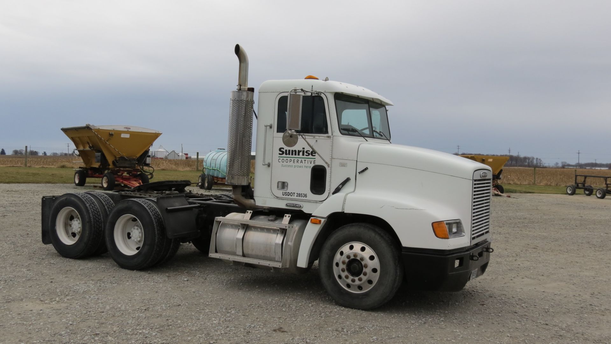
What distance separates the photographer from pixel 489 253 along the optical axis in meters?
6.52

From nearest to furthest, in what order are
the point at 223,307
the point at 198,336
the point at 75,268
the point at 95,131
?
the point at 198,336
the point at 223,307
the point at 75,268
the point at 95,131

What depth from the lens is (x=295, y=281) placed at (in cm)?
743

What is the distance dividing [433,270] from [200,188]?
1918cm

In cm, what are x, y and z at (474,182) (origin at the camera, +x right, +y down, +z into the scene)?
(199, 13, 590)

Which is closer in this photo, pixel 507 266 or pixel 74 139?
pixel 507 266

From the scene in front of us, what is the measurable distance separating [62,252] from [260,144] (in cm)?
418

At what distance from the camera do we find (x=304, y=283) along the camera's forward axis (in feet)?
24.0

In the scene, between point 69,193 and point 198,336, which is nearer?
point 198,336

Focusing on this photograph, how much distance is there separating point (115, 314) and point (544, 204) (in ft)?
65.7

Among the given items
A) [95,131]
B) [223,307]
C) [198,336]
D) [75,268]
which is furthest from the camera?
[95,131]

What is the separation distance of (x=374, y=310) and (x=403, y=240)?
95 centimetres

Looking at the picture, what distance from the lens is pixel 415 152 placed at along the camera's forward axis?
611 cm

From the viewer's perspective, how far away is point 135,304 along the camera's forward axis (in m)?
5.93

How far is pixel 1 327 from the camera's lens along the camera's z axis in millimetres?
5020

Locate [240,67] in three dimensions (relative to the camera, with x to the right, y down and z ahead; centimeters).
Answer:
(-93, -149, 718)

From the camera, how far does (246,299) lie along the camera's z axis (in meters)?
6.33

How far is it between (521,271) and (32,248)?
28.2 ft

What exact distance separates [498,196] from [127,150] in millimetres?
17922

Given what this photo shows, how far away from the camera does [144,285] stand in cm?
688

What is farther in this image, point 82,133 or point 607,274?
point 82,133

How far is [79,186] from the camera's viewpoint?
23.6m

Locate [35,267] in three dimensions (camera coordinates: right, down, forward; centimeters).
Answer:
(-412, 145, 766)
